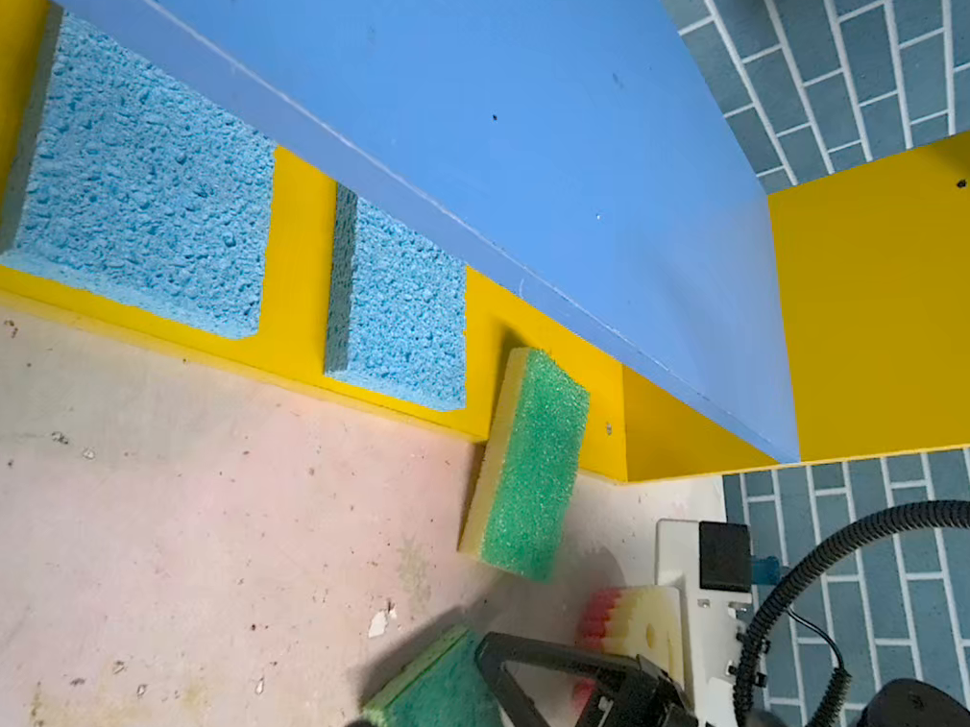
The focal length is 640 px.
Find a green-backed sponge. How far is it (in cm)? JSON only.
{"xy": [540, 418], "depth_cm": 38.2}
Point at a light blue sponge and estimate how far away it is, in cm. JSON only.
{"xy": [143, 174], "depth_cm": 21.2}
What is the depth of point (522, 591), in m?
0.395
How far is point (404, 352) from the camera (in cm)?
30.1
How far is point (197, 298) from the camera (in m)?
0.222
